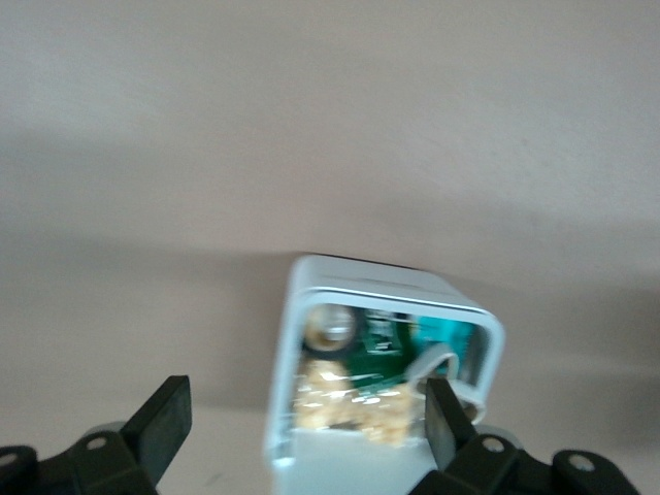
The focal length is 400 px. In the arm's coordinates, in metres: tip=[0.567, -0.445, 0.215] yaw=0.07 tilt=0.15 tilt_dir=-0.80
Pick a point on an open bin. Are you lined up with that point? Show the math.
Open bin: pixel (309, 309)
Going straight down, the gripper lands at: (302, 317)
Offset right in the image: about 0.004 m
Offset up in the image: about 0.005 m
Image right, in the arm's axes = (cos(yaw), sin(yaw)) = (cos(0.07), sin(0.07)) = (0.998, 0.070)
Image up, in the arm's axes = (-sin(yaw), cos(yaw)) = (-0.070, 0.998)
Move = offset right * image right + offset up * image up = 0.004 * (0.998, 0.070) + 0.005 * (-0.070, 0.998) = (0.004, 0.005) m
New position = tip + move = (0.567, -0.445) + (0.004, 0.005) = (0.571, -0.440) m
Length of the move = sqrt(0.004^2 + 0.005^2) = 0.006 m
Lined up (within 0.02 m)? 0.006 < 0.02, so yes
